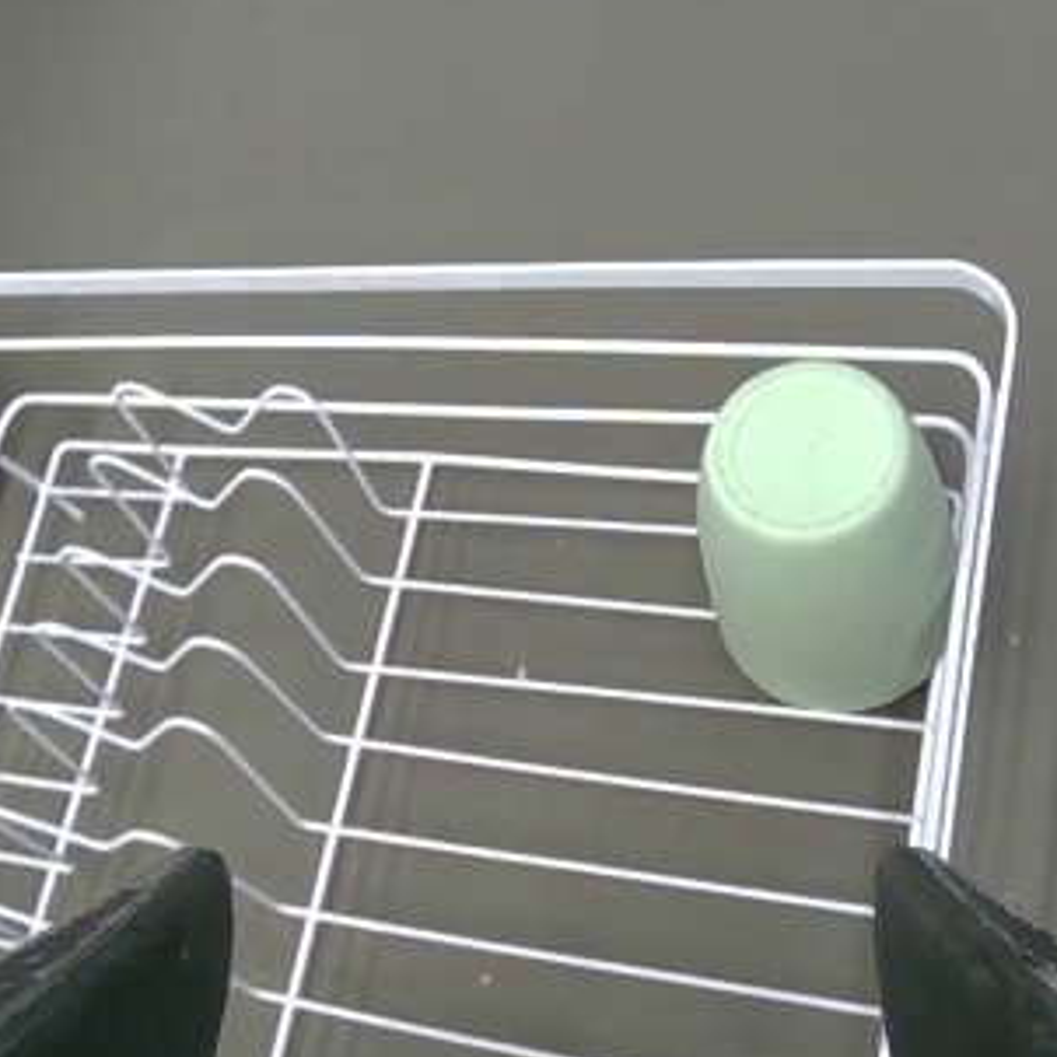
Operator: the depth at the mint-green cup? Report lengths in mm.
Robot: 341 millimeters
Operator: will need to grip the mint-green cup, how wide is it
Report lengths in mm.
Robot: 68 millimeters
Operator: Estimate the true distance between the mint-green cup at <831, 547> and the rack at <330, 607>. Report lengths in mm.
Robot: 235 millimeters
